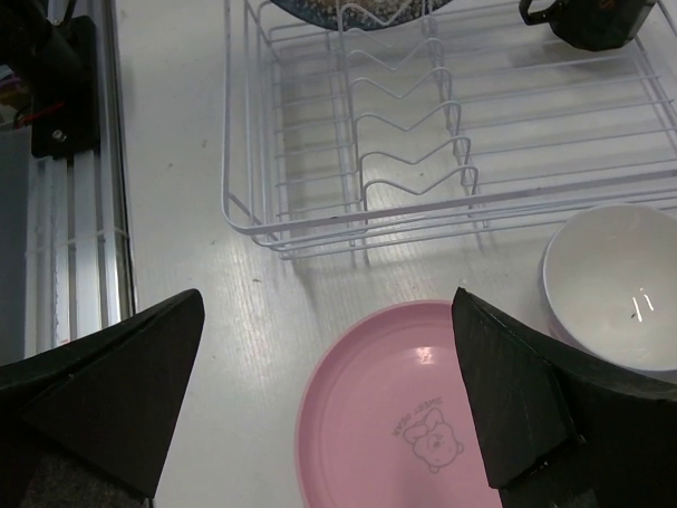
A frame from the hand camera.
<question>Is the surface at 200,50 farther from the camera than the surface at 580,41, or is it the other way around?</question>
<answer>The surface at 200,50 is further.</answer>
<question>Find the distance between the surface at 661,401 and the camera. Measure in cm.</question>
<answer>Maybe 5.5 centimetres.</answer>
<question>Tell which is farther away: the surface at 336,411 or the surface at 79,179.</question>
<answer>The surface at 79,179 is the farther one.</answer>
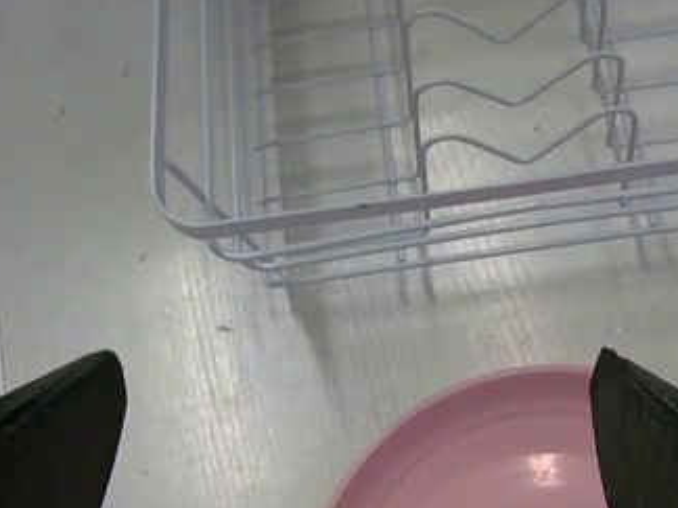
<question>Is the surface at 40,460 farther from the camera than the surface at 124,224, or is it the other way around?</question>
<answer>The surface at 124,224 is further.</answer>
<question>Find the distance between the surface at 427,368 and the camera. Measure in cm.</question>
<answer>Maybe 36.2 centimetres.</answer>
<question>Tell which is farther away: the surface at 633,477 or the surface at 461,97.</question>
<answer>The surface at 461,97 is the farther one.</answer>
